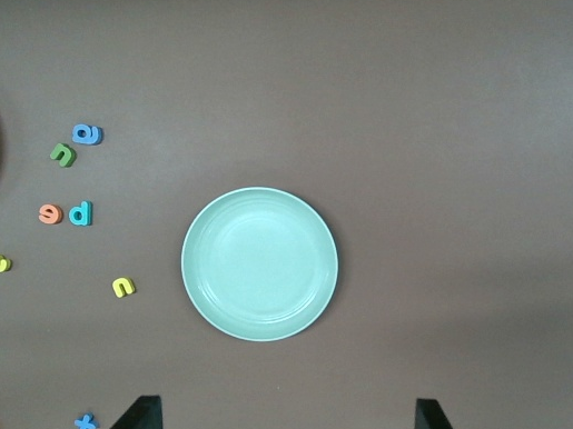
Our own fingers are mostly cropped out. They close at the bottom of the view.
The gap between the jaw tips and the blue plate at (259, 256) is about 40.9cm.
